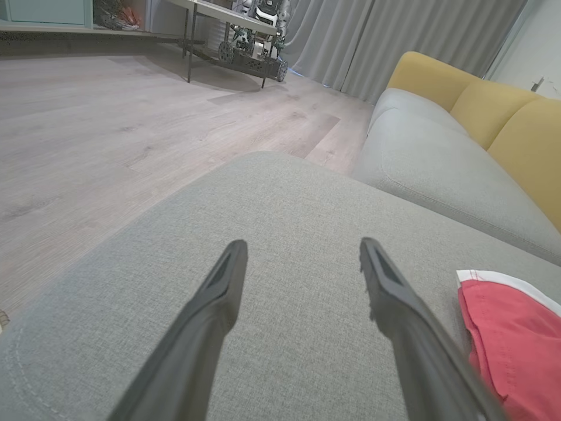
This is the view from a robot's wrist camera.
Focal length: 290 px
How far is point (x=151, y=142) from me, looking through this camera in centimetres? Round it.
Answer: 118 cm
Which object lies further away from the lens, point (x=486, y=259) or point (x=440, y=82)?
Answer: Point (x=440, y=82)
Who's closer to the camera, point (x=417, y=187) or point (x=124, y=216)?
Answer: Point (x=417, y=187)
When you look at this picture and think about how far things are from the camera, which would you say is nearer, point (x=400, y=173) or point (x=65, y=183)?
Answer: Point (x=400, y=173)
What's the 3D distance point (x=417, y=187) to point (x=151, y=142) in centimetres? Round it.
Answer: 101 cm
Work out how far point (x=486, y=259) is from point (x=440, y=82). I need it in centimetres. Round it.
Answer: 267 cm
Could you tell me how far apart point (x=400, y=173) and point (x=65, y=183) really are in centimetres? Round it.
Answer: 93 cm
